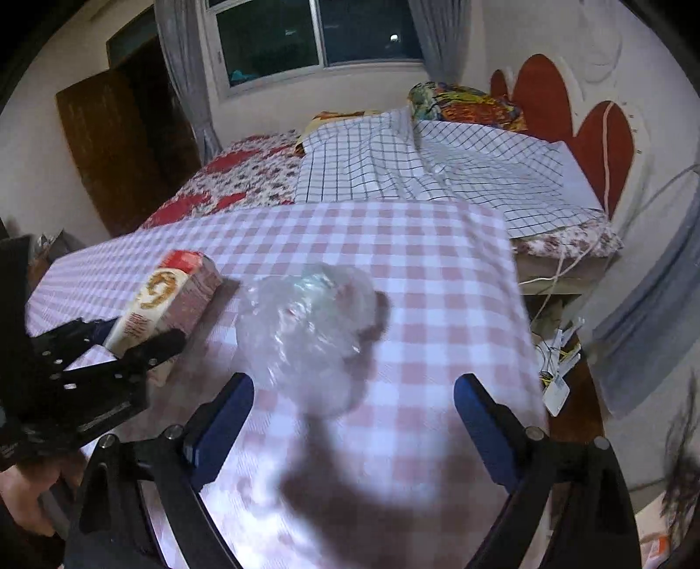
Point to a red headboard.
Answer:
(620, 146)

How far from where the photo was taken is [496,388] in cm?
13.9

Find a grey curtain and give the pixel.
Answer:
(647, 332)

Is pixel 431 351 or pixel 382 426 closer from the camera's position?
pixel 382 426

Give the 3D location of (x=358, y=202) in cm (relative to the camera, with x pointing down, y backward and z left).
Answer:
(-11.2, -29.0, -0.7)

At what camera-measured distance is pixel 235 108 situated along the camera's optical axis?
1622 millimetres

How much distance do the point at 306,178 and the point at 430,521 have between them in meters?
0.946

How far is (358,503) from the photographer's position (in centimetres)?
10.8

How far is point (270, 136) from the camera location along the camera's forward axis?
1610 mm

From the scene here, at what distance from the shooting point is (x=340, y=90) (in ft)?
5.101

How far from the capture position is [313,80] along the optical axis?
1493 millimetres

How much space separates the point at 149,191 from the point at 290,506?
3.008 m

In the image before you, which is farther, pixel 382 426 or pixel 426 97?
pixel 426 97

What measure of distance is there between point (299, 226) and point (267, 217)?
0.055 metres

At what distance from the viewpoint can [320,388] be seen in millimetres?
138

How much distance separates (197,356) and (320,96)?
2.140 meters

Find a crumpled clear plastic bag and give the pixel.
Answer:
[306,324]

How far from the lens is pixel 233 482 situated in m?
0.117

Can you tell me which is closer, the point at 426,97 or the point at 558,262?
the point at 558,262

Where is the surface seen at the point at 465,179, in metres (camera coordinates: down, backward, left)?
(-0.431, -0.817, -0.400)
